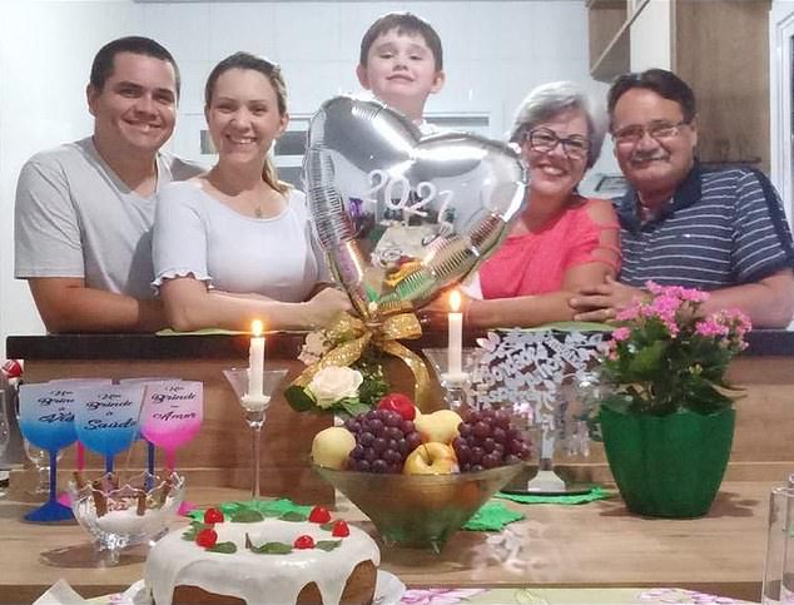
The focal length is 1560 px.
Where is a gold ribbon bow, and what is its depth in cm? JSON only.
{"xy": [382, 341], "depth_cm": 253.0}
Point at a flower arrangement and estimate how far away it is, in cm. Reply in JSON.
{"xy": [671, 353], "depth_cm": 235.3}
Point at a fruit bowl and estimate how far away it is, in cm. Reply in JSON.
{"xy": [420, 501], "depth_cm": 213.1}
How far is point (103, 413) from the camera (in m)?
2.327
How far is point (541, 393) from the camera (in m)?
2.555
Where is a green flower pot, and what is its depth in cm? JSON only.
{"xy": [668, 459], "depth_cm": 235.9}
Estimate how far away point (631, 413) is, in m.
2.381
